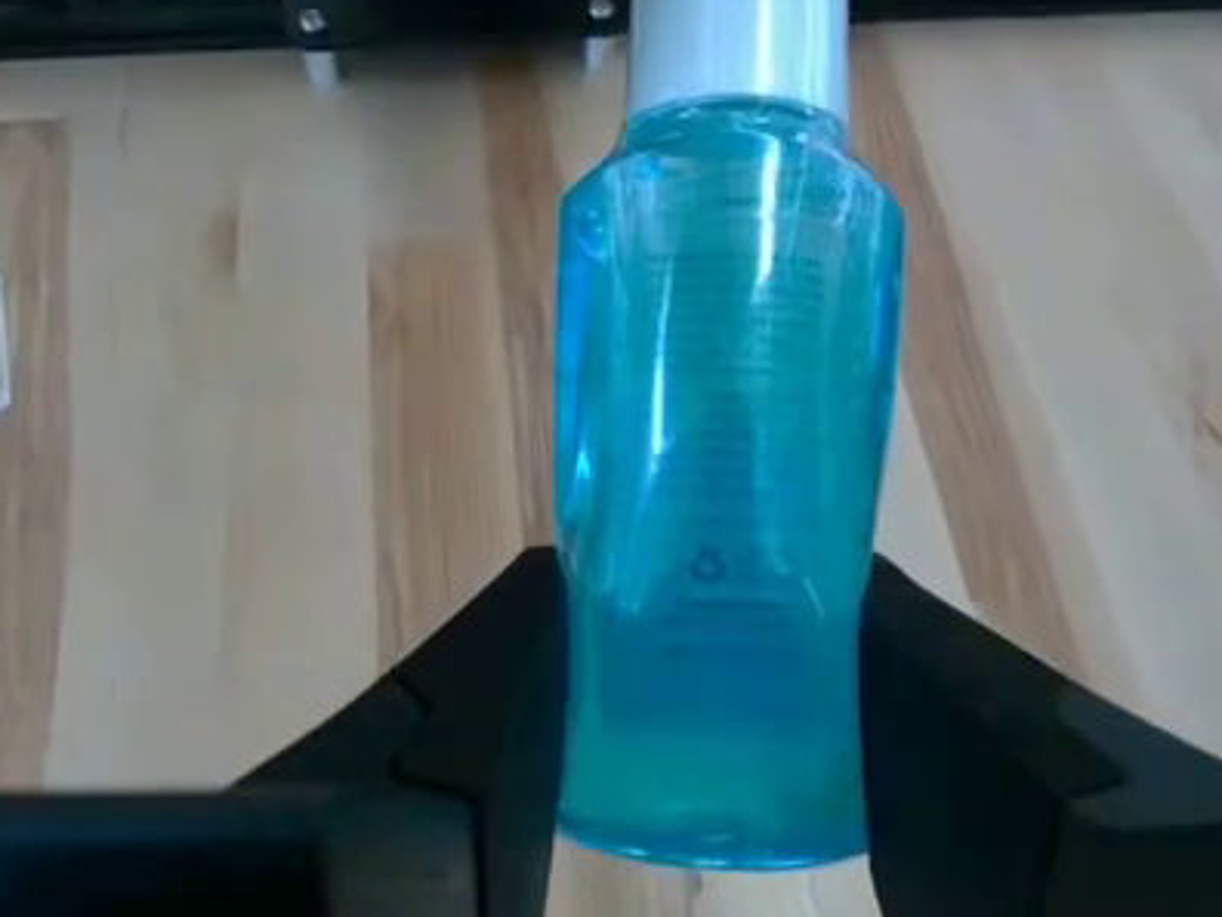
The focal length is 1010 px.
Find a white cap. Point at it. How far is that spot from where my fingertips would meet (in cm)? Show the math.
Where the fingertips would meet: pixel (697, 592), depth ≈ 10.9 cm
White cap: pixel (739, 1), depth ≈ 10.1 cm
Forward = object depth - fingertip depth = 10.1 - 10.9 = -0.8 cm
Right of the fingertips ≈ 0.3 cm
Down from the fingertips ≈ -6.1 cm
Distance = sqrt(forward^2 + right^2 + down^2) = sqrt((-0.8)^2 + 0.3^2 + (-6.1)^2) = 6.2 cm
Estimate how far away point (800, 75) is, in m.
0.102
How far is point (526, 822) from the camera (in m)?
0.078
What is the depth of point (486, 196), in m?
0.360
